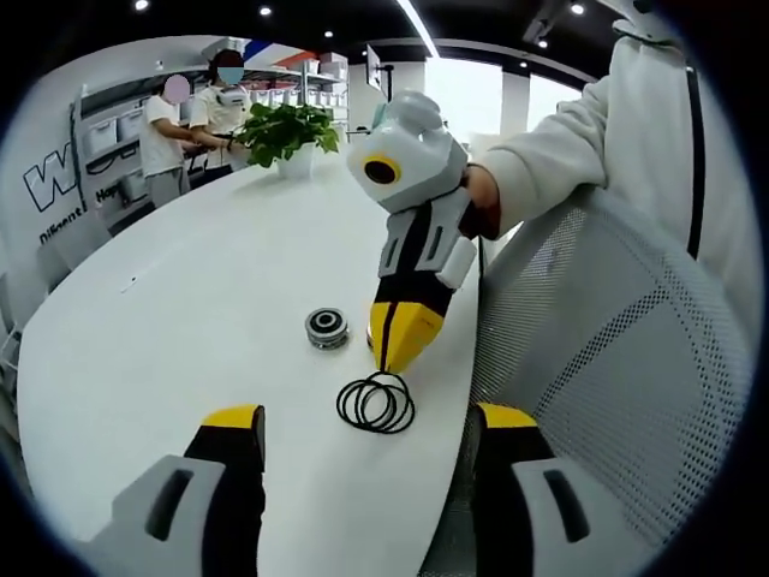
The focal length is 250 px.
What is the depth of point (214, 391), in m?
0.192
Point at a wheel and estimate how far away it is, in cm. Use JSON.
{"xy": [326, 326], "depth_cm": 23.7}
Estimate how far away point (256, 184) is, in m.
0.784
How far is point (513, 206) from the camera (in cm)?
20.9
